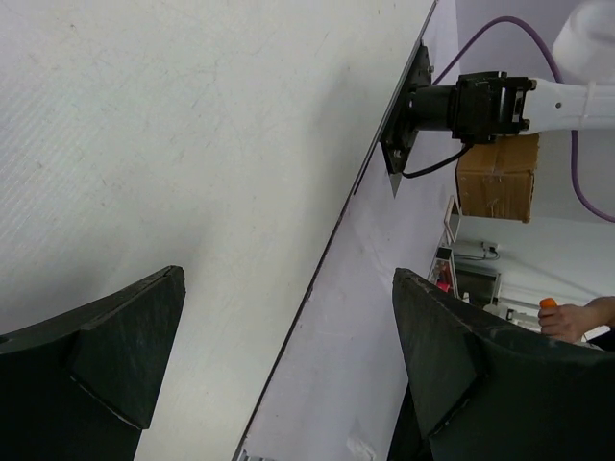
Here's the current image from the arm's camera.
[request] Give me the range from the camera to the point at 144,59.
[reply] 201 mm
[request] Does the gap between the lens and the point at 170,48 exceed 94 mm?
[reply] yes
[request] Can you measure the point at 88,192 to the point at 110,292?
[reply] 56 mm
[request] What depth does the camera see the point at 91,378 at?
[reply] 86 mm
[request] camera to the point at 147,131 distance pls
[reply] 210 mm
